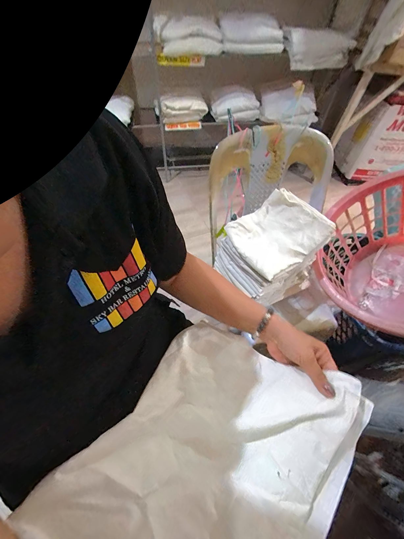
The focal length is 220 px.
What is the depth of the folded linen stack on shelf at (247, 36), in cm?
116.3
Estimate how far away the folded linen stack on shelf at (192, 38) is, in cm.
119.0
